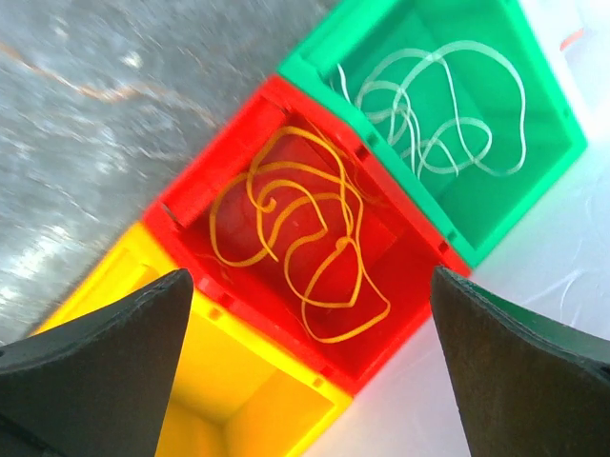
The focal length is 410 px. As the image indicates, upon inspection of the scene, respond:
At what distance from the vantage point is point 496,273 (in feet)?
0.882

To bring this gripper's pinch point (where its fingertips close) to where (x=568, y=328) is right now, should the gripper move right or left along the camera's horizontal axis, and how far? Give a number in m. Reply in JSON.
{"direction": "right", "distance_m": 0.057}

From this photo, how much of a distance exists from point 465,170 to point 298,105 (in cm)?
16.5

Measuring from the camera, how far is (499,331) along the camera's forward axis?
0.094m

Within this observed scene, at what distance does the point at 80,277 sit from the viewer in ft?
0.923

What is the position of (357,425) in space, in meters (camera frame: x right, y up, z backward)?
(0.035, -0.129, -0.269)

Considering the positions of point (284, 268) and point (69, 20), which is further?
point (284, 268)

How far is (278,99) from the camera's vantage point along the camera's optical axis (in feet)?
0.794

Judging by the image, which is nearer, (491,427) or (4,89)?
(491,427)

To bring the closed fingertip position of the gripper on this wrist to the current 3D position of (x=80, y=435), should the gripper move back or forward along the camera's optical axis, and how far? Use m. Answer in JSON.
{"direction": "back", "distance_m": 0.069}

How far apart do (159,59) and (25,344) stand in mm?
218

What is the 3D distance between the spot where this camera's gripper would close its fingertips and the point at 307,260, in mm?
170

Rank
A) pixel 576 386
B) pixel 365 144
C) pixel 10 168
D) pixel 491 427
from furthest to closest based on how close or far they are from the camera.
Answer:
1. pixel 10 168
2. pixel 365 144
3. pixel 491 427
4. pixel 576 386

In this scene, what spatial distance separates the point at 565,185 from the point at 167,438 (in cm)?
33.3

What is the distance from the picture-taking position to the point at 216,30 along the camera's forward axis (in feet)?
0.860

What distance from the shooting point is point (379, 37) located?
289mm

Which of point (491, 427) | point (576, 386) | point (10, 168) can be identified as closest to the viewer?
point (576, 386)

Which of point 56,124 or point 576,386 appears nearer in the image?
point 576,386

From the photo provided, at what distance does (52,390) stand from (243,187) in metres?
0.224

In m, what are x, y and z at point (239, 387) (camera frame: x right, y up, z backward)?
(-0.054, -0.133, -0.342)

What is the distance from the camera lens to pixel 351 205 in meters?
0.320

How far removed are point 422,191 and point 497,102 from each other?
10.6 cm

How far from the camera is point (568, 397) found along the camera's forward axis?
0.225ft

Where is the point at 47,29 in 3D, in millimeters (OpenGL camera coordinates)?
(-147, 114, -236)

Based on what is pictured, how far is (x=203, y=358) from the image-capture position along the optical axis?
0.324m

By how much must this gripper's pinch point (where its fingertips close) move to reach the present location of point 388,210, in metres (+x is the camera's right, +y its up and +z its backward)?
(0.055, 0.029, -0.128)

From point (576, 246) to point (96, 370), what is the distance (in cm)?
25.8
